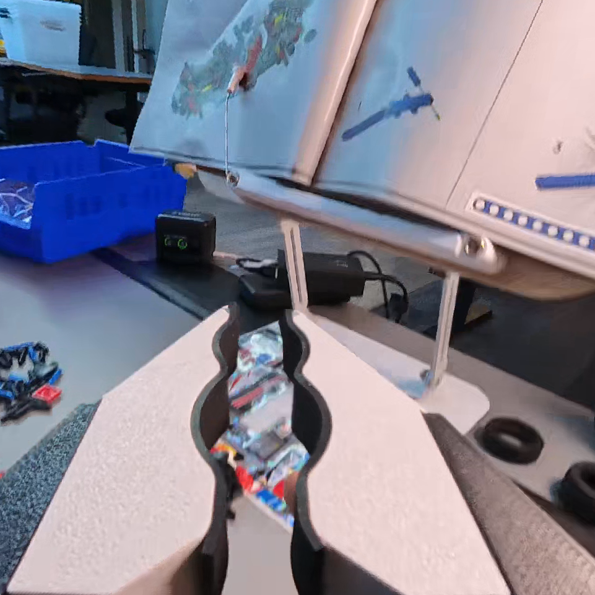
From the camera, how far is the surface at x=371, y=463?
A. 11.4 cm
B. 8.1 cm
B.

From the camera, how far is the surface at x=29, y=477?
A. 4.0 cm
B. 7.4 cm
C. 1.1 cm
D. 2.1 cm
B.

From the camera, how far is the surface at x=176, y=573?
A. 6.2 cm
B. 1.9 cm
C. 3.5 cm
A.

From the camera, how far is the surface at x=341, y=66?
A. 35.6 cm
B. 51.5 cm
A.

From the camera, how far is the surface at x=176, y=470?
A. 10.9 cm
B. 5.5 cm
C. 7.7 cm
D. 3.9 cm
C.

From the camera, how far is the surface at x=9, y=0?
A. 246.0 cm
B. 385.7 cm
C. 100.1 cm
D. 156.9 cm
B.

